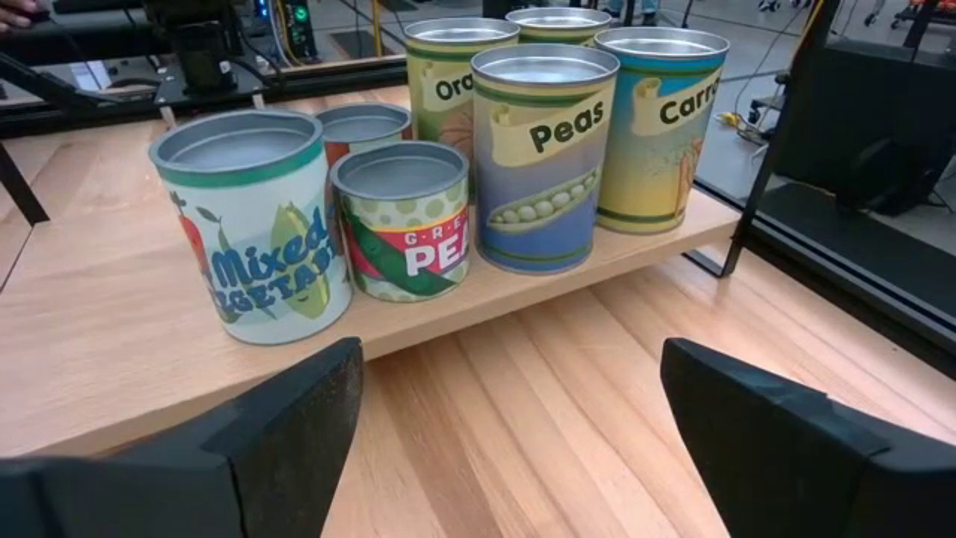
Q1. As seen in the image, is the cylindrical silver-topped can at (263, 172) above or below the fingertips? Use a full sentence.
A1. In the image, the cylindrical silver-topped can at (263, 172) is above the fingertips.

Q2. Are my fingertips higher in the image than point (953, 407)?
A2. Yes.

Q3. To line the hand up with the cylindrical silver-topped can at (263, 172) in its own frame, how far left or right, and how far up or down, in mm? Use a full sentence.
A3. The gripper should go 86 millimetres to the left and 28 millimetres up.

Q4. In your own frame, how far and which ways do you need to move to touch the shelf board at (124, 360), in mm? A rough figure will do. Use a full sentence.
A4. To land the fingertips on the shelf board at (124, 360), translate the gripper 163 millimetres to the left, 55 millimetres down and 87 millimetres forward.

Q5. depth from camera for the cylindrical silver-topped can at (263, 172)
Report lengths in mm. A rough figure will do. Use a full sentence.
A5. The camera sees the cylindrical silver-topped can at (263, 172) at a depth of 173 millimetres.

